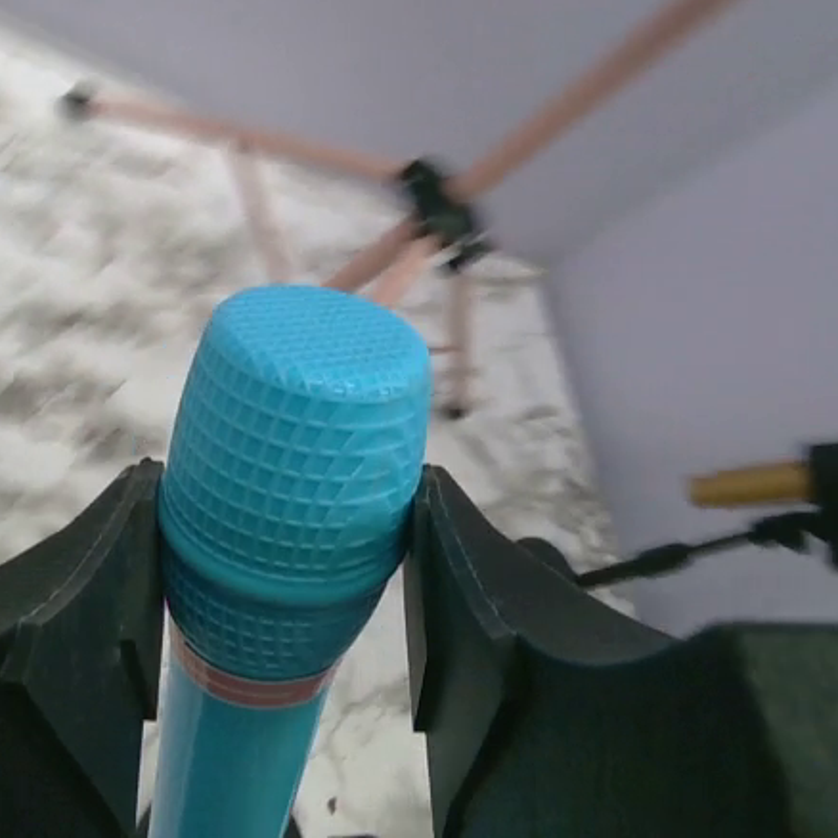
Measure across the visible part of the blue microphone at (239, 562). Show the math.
Physical span ≈ 3.7 cm
Endpoints: (163, 547), (380, 591)
Span in pixels = sqrt((380 - 163)^2 + (591 - 547)^2) = 221 px
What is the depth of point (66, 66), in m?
0.614
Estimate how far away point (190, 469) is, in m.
0.118
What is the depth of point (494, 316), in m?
0.863
